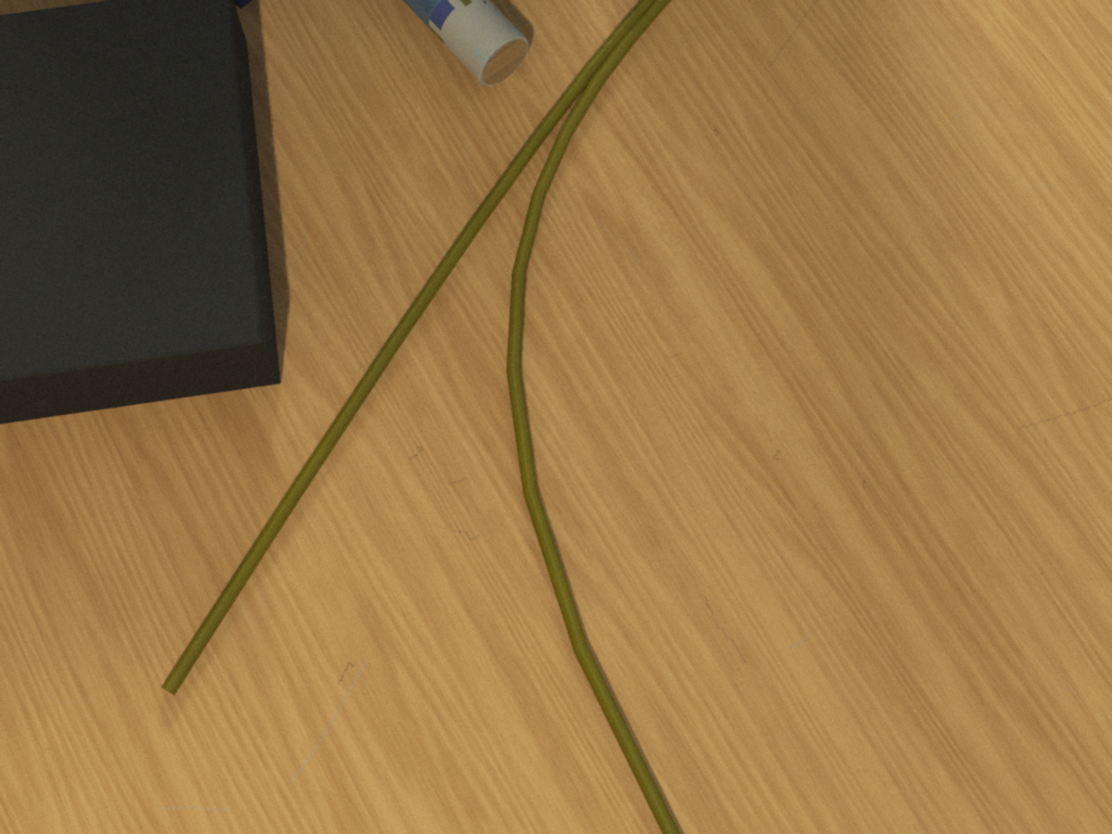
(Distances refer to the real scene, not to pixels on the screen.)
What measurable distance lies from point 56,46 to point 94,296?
0.089 meters

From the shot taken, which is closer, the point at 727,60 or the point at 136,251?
the point at 136,251

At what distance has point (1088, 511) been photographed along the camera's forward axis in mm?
485

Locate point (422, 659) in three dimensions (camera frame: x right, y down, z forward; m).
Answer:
(-0.039, 0.071, 0.470)

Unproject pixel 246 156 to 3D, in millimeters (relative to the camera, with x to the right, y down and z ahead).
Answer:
(-96, -81, 497)

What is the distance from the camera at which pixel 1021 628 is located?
0.472 m

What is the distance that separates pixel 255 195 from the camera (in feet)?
1.661

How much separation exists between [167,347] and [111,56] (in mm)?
103

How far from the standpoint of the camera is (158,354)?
1.541 feet

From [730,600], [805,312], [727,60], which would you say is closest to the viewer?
[730,600]

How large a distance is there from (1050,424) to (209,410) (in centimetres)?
26.0

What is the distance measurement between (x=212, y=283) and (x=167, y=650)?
0.359ft

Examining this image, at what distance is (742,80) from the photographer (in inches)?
21.24

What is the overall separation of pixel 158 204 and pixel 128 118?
33 millimetres

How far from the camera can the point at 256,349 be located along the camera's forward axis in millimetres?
475

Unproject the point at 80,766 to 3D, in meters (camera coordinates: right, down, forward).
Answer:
(-0.136, 0.100, 0.460)

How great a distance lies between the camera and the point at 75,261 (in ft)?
1.577

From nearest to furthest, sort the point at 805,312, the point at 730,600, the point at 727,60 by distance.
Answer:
the point at 730,600, the point at 805,312, the point at 727,60

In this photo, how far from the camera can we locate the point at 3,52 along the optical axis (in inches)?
19.96

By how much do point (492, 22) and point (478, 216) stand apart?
0.212 ft

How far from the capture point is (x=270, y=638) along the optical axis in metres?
0.473

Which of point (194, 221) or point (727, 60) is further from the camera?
point (727, 60)
